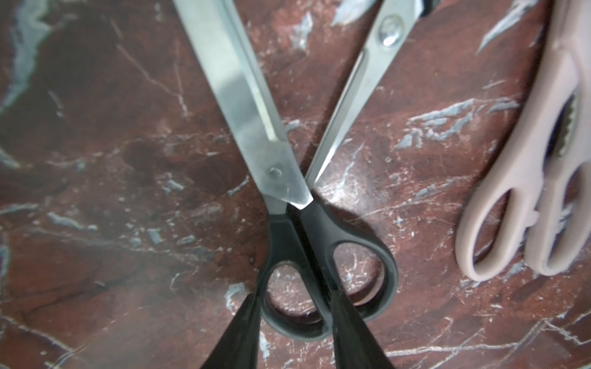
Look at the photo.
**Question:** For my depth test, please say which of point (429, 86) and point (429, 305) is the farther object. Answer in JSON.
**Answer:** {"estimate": "point (429, 305)"}

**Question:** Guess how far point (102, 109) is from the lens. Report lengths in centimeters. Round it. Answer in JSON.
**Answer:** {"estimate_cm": 7}

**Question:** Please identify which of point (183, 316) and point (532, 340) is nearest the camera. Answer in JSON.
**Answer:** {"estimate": "point (183, 316)"}

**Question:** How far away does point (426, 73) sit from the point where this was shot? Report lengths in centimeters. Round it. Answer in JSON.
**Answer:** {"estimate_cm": 8}

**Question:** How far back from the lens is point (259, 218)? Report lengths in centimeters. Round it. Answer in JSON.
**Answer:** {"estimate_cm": 9}

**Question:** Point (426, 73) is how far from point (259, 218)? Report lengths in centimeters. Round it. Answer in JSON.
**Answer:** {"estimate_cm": 9}

